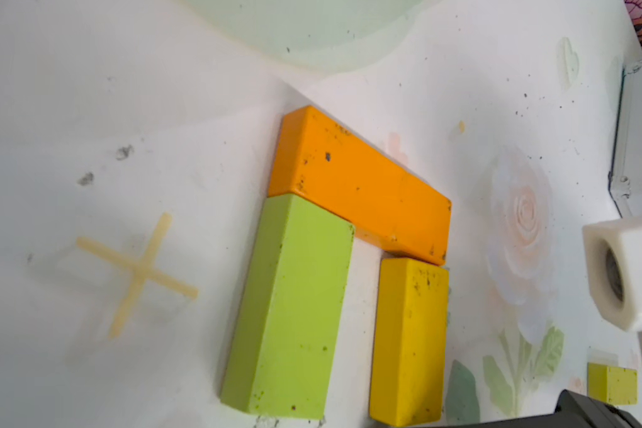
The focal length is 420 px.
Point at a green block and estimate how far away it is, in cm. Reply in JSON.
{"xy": [284, 341], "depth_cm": 12.4}
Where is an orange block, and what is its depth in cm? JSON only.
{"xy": [330, 168], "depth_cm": 13.9}
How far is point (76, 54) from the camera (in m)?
0.103
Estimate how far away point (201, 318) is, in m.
0.122
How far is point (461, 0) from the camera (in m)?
0.229
